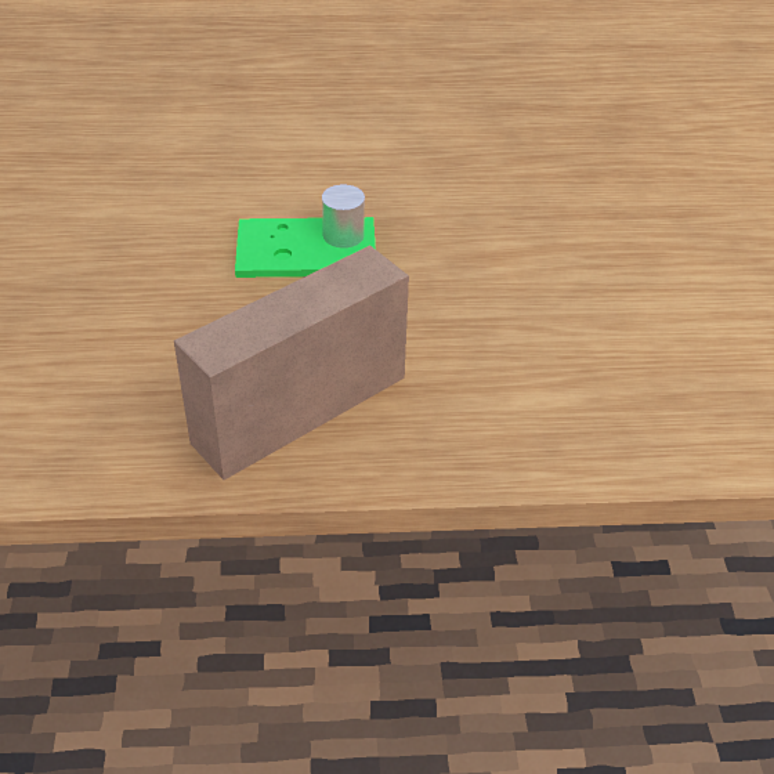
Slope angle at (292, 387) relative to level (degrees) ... 90
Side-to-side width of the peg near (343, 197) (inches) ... 1.4
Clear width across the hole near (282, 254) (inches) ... 0.6
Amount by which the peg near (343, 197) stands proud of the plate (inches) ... 1.6
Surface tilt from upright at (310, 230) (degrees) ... 90
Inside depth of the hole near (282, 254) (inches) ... 0.2
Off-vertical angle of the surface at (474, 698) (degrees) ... 90
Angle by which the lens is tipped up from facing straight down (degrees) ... 45
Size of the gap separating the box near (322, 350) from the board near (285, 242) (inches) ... 3.5
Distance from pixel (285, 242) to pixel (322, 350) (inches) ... 8.7
